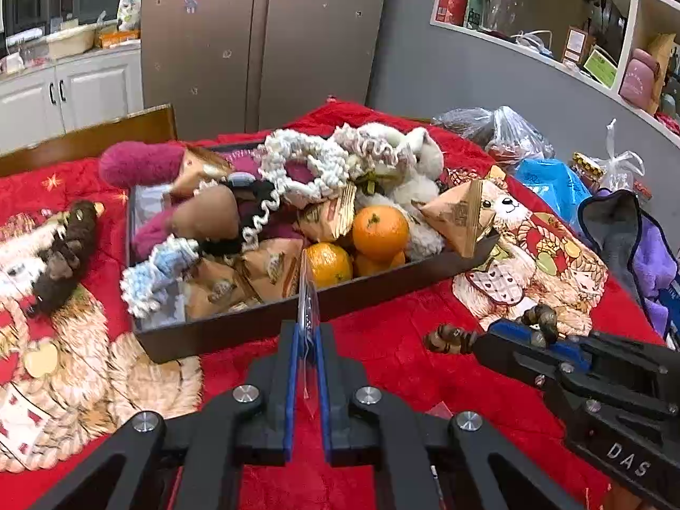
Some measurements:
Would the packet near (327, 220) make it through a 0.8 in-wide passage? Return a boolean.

false

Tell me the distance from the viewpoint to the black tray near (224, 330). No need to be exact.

around 19 cm

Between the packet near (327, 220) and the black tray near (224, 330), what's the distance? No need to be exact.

around 10 cm

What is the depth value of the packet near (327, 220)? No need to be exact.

around 23 cm

